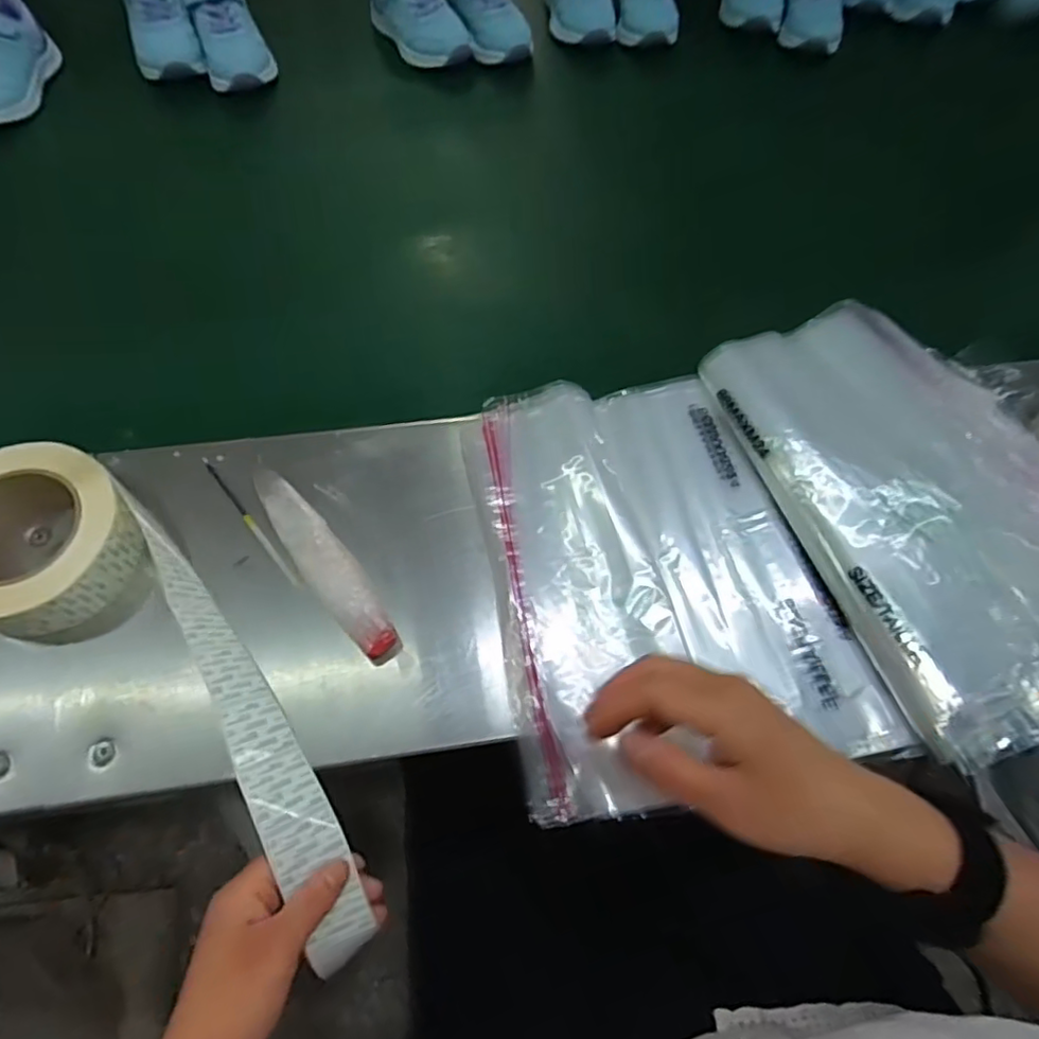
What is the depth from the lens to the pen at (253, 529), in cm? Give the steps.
Edges: (202, 461), (302, 584)
Physical span across the view ≈ 11.2 cm
Span in pixels = √((302 - 202)² + (584 - 461)²) = 159 px
Focal length ≈ 650 px
Distance from the camera = focal length × physical span / span in pixels = 650 × 11.2 / 159 = 45.8 cm
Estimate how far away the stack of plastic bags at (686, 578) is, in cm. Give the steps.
Edges: (564, 382), (655, 811)
Physical span across the view ≈ 29.7 cm
Span in pixels = √((655 - 564)² + (811 - 382)²) = 439 px
Distance from the camera = focal length × physical span / span in pixels = 650 × 29.7 / 439 = 44.0 cm
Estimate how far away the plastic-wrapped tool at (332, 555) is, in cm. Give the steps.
Edges: (254, 473), (397, 655)
Physical span across the view ≈ 15.5 cm
Span in pixels = √((397 - 254)² + (655 - 473)²) = 231 px
Distance from the camera = focal length × physical span / span in pixels = 650 × 15.5 / 231 = 43.6 cm
